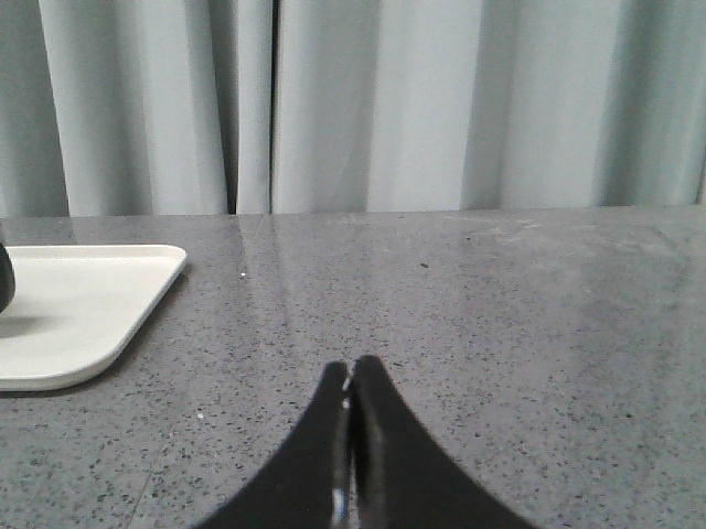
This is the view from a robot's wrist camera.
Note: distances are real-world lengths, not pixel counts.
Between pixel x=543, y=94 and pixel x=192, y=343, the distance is 50.0 centimeters.
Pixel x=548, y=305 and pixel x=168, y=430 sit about 28.2 centimeters from each other.
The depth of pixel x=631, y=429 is 27.2 centimeters.
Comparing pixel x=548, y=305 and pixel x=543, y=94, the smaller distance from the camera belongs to pixel x=548, y=305.
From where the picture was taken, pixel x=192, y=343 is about 35.8 centimeters away.
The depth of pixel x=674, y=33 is 62.6 centimeters.
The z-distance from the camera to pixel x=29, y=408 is 29.2 centimeters.
